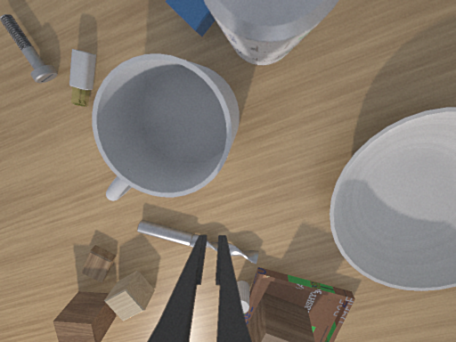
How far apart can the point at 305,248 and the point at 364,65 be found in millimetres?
171

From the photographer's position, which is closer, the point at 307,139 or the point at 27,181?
the point at 307,139

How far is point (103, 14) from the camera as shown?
217 mm

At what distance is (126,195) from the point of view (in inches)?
10.49

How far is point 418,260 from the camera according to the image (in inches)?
9.43

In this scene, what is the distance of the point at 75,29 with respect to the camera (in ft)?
0.732

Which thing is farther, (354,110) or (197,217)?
(197,217)

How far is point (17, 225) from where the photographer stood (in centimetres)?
29.1

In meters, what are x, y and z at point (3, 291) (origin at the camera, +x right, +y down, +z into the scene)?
(-0.270, 0.146, 0.324)

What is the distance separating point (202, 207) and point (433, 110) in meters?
0.198

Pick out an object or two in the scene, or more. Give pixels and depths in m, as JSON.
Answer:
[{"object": "can", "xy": [267, 25], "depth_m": 0.089}, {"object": "plug", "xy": [82, 77], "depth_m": 0.220}, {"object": "block", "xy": [193, 13], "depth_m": 0.185}, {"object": "mug", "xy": [164, 124], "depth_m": 0.236}, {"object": "cap", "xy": [244, 294], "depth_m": 0.266}]

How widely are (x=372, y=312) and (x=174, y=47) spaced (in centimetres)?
32.1

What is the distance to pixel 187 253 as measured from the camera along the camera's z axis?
0.280 m

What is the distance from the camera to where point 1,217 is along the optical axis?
0.951 feet

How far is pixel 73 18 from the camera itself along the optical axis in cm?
22.0

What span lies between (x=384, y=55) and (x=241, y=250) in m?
0.206

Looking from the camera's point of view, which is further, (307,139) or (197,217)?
(197,217)

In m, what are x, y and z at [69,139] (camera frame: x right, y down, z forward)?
(-0.150, -0.030, 0.254)
